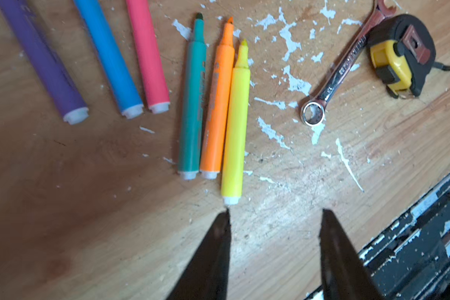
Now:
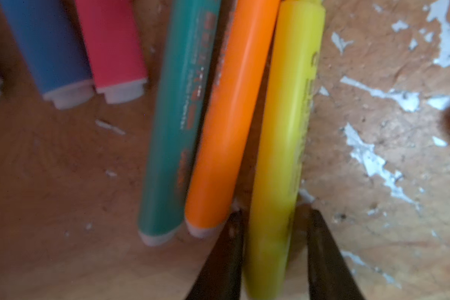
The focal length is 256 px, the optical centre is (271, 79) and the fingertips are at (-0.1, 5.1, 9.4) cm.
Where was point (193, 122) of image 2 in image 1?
[200, 119]
